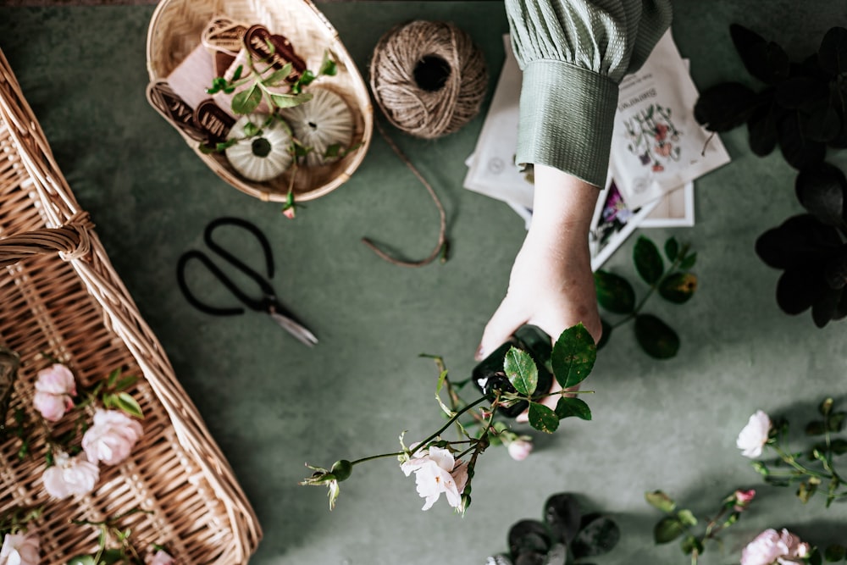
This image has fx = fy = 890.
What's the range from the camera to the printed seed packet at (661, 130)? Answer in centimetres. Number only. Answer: 88.7
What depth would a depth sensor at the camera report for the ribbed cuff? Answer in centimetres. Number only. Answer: 71.9
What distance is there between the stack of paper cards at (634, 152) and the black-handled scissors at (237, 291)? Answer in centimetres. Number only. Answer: 41.5
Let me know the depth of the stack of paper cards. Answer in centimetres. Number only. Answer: 88.6
